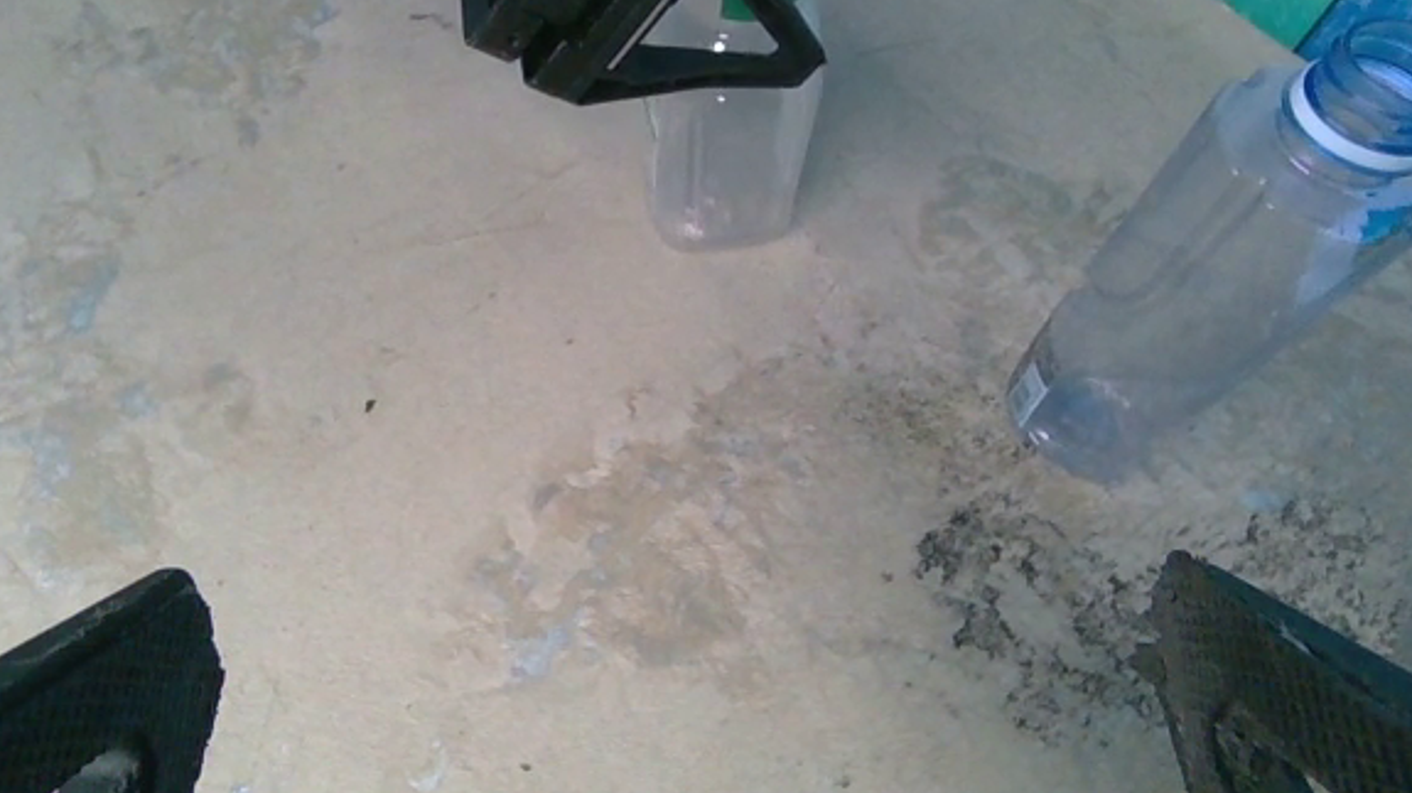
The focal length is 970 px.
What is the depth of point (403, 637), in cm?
30.8
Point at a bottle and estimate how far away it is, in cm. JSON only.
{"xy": [1307, 177], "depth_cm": 21.4}
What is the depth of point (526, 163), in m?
0.416
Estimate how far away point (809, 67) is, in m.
0.290
